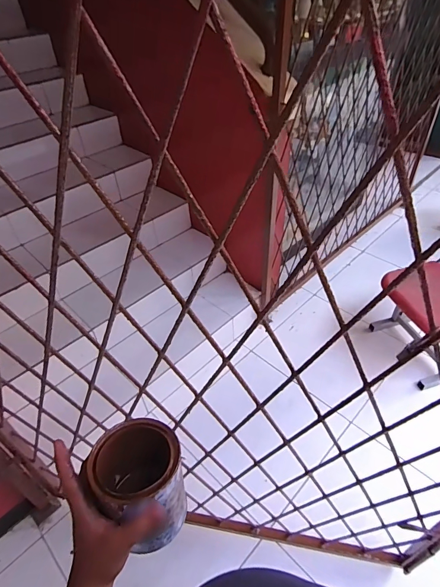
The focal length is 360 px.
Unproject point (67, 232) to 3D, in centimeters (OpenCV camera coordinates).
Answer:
(-73.5, -29.7, 174.5)

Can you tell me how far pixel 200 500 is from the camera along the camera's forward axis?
1.189 m

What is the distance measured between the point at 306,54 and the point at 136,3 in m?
0.756

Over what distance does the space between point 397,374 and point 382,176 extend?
134.1 cm

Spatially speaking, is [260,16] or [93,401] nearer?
[93,401]

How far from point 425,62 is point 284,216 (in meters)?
1.297

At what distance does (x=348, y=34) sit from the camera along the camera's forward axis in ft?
4.975

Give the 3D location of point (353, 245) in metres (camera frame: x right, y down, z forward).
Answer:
(0.979, -0.351, 2.656)

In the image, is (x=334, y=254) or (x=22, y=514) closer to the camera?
(x=22, y=514)

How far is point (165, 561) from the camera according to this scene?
4.499 feet

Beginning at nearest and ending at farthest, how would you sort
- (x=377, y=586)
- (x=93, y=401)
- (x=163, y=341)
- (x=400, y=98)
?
(x=93, y=401)
(x=377, y=586)
(x=163, y=341)
(x=400, y=98)

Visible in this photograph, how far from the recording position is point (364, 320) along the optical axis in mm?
2108

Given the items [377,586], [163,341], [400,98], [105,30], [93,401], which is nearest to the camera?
[93,401]

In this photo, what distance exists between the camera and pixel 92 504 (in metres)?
0.405

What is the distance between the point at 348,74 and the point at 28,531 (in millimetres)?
2346

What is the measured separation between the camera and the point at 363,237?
2.743 meters

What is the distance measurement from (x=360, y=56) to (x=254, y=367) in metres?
1.546

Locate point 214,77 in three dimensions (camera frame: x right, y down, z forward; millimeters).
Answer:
(-19, -832, 1393)

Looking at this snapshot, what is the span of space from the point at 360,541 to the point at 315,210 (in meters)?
1.517

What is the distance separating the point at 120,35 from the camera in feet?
4.487

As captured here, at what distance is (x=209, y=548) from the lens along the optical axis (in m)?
1.369

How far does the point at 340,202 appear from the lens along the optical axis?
7.027ft

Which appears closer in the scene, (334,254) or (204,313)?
(204,313)
